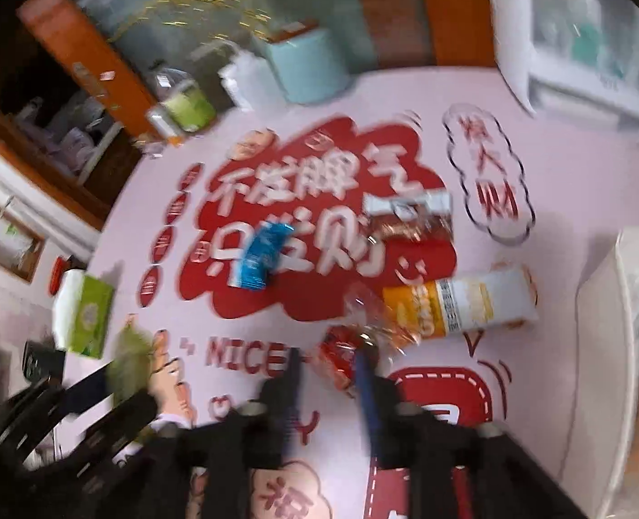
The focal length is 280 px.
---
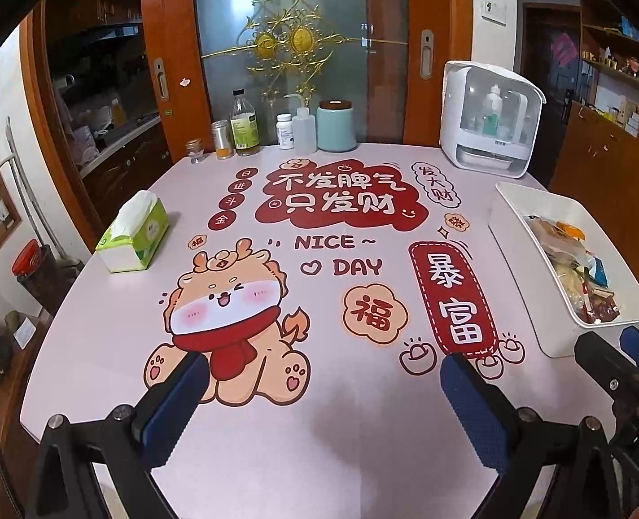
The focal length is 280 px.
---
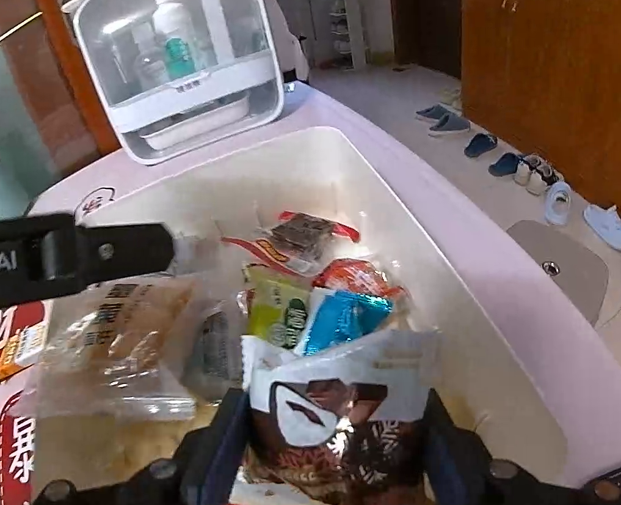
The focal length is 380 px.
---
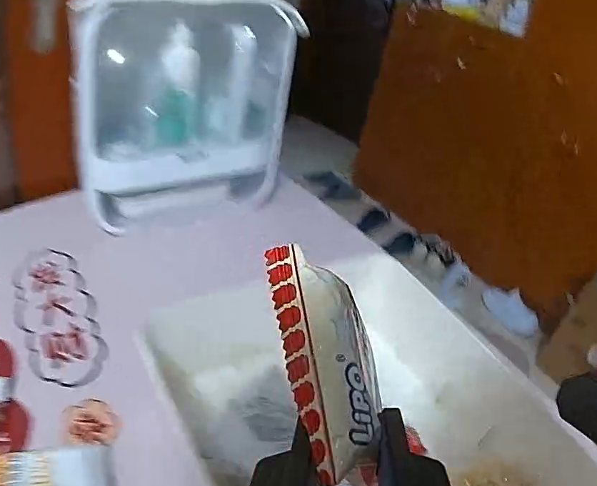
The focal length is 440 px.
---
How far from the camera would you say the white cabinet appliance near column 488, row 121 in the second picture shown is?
approx. 55.7cm
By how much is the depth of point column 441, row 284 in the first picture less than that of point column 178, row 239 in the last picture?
34.8cm
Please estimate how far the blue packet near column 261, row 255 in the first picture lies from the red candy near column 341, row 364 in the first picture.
approx. 13.7cm
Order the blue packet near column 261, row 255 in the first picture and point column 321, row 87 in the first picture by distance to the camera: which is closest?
the blue packet near column 261, row 255 in the first picture
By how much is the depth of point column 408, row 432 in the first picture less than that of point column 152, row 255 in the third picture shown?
6.0cm
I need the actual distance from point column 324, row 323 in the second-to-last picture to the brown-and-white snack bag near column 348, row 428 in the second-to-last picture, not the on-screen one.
approx. 9.8cm
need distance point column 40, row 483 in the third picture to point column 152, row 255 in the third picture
approx. 14.1cm
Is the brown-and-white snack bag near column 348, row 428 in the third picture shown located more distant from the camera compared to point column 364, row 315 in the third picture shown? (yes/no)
no
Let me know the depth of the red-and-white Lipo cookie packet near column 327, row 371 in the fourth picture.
approx. 9.9cm
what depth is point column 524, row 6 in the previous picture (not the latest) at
approx. 120.5cm
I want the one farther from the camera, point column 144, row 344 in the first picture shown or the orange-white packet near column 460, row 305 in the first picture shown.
the orange-white packet near column 460, row 305 in the first picture shown
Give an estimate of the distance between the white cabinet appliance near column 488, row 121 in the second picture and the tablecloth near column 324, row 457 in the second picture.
approx. 78.4cm
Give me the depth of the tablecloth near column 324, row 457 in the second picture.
approx. 21.0cm
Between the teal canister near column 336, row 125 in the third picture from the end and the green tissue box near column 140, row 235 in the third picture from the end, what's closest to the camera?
the green tissue box
